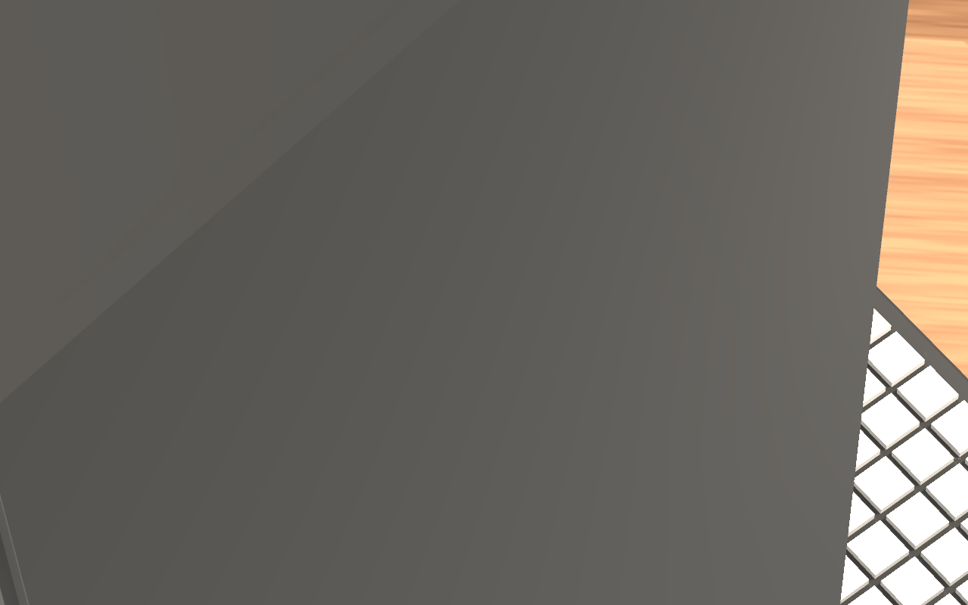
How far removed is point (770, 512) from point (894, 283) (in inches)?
12.47

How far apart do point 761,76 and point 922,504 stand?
47.5cm

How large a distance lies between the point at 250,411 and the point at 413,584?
0.150 metres

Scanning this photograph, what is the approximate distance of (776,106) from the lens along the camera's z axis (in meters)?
1.001

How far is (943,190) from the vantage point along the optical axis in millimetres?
1521

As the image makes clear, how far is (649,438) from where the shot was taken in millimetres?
1076

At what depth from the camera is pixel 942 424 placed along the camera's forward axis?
1447 millimetres

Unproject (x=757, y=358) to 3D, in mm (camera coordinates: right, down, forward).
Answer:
(77, 16, 1105)

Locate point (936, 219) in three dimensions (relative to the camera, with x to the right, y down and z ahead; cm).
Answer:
(17.4, -3.2, 151.5)

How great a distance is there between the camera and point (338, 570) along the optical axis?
37.91 inches

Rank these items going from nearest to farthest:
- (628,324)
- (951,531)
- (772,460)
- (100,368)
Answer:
(100,368) → (628,324) → (772,460) → (951,531)

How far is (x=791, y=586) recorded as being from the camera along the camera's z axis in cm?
126.1

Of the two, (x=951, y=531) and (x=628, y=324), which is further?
(x=951, y=531)

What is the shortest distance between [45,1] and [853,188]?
320 mm

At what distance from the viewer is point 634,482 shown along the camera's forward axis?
42.84 inches

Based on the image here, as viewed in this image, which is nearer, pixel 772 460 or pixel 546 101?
pixel 546 101

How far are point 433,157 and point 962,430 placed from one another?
2.022ft

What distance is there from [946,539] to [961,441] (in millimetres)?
42

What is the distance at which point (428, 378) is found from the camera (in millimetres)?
934

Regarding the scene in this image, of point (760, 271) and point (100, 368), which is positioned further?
point (760, 271)

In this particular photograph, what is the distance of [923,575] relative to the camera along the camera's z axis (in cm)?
141.4

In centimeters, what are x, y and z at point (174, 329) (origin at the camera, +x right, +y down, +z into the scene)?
(-6.4, 0.6, 81.7)

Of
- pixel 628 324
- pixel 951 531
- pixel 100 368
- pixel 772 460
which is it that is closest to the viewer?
pixel 100 368
